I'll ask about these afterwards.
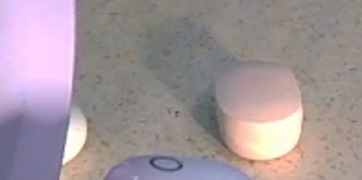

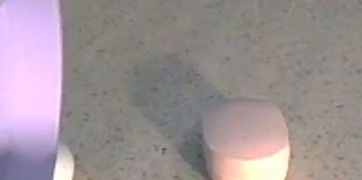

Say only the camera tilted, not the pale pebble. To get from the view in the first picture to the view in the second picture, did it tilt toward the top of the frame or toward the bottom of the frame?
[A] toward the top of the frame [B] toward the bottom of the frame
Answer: [A] toward the top of the frame
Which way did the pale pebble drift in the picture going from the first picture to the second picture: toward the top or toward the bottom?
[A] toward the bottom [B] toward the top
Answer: [A] toward the bottom
